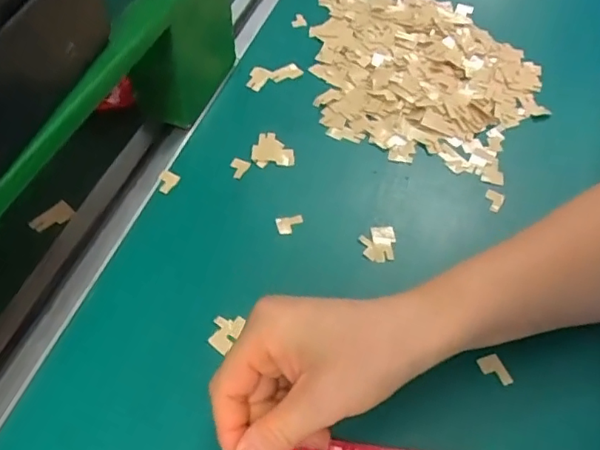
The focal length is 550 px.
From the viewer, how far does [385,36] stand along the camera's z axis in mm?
493

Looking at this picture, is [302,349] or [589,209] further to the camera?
[589,209]

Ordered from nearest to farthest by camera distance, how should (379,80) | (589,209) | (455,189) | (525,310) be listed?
(525,310)
(589,209)
(455,189)
(379,80)

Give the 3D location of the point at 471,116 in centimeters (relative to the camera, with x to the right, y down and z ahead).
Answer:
(13.4, -8.5, 43.3)

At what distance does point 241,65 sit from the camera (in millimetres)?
459

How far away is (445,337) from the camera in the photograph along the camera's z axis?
0.258 meters

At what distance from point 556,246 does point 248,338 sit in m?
0.172

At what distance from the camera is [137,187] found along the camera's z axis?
1.277 ft

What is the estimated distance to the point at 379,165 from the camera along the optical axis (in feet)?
1.315

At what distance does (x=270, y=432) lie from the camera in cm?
24.1

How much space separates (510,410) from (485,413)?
0.044 ft

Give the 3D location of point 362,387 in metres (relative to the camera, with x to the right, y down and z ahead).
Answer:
(0.028, 0.072, 0.244)

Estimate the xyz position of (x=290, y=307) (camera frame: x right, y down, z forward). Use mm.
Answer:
(-5, 38, 254)

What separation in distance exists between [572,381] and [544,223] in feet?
0.289

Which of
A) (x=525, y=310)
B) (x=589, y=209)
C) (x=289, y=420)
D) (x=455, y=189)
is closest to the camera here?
(x=289, y=420)

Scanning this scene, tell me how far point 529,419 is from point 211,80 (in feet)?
1.072

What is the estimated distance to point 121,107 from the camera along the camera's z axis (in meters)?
0.425

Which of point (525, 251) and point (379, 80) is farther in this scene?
point (379, 80)

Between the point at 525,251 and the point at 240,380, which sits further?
the point at 525,251

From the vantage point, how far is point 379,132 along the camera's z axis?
422 mm

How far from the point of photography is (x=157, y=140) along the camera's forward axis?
42.4cm

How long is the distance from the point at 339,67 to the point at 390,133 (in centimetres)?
8.4

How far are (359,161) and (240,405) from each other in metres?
0.211
